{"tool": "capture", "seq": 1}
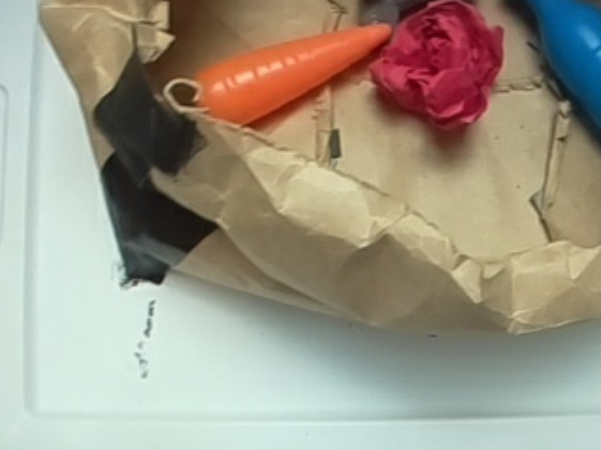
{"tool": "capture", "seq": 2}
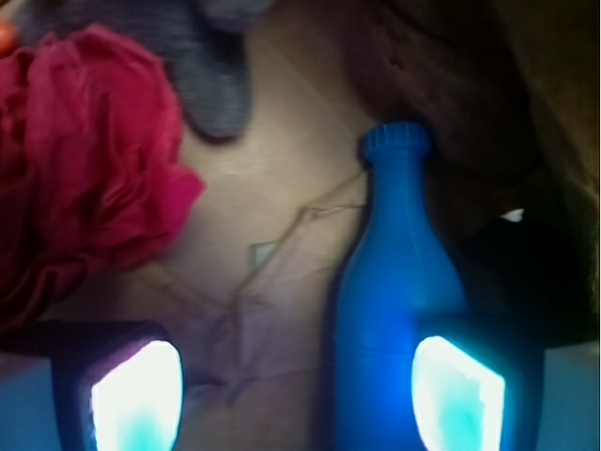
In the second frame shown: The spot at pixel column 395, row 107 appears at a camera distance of 4 inches.
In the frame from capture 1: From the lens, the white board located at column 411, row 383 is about 12 inches away.
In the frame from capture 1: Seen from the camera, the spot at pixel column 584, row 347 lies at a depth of 12 inches.
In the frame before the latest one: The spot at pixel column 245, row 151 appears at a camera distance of 8 inches.
